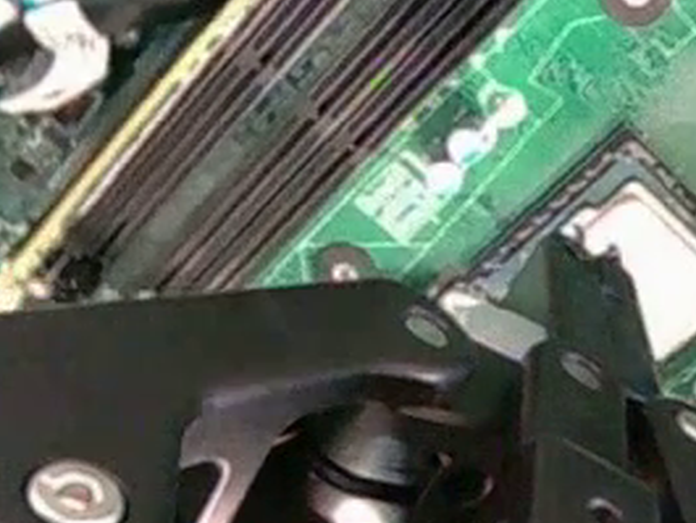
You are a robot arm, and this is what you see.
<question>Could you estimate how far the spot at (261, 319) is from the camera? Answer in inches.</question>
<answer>4.1 in</answer>
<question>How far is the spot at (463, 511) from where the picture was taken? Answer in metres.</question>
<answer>0.105 m</answer>
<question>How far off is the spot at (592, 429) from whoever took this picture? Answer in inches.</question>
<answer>4.2 in</answer>
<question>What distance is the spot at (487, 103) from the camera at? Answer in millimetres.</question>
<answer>186 mm</answer>
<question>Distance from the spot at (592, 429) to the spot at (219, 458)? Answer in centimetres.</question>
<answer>3.9 cm</answer>
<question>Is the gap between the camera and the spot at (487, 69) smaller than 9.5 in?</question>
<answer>yes</answer>
